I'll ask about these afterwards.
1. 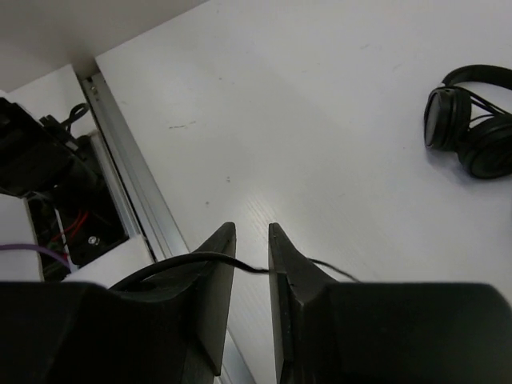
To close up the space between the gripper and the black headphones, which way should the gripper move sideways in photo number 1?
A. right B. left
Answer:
A
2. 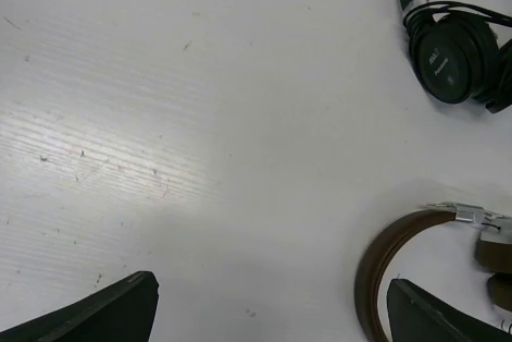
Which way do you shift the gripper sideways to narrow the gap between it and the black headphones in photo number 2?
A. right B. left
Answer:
A
